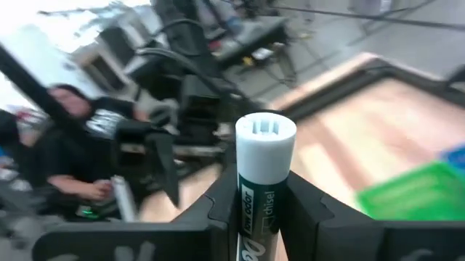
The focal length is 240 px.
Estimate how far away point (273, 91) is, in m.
2.589
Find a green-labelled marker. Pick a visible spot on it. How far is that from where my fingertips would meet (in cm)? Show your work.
Where the fingertips would meet: pixel (256, 172), depth ~ 10.9 cm
Green-labelled marker: pixel (263, 190), depth ~ 7.6 cm
Ahead = object depth - fingertip depth = 7.6 - 10.9 = -3.3 cm
Right of the fingertips ~ -0.1 cm
Down from the fingertips ~ 0.0 cm
Distance = sqrt(ahead**2 + right**2 + down**2) = sqrt((-3.3)**2 + (-0.1)**2 + 0.0**2) = 3.3 cm
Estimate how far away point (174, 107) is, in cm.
32.2
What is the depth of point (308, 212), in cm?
6.4
